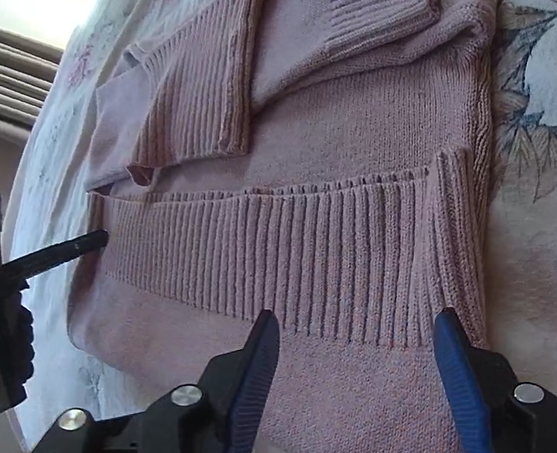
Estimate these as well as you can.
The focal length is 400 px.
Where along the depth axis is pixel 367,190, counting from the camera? about 8 inches
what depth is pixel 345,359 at about 8 inches
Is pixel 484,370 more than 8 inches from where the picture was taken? no
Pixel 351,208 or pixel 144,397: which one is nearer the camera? pixel 351,208
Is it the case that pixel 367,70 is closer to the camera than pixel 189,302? yes
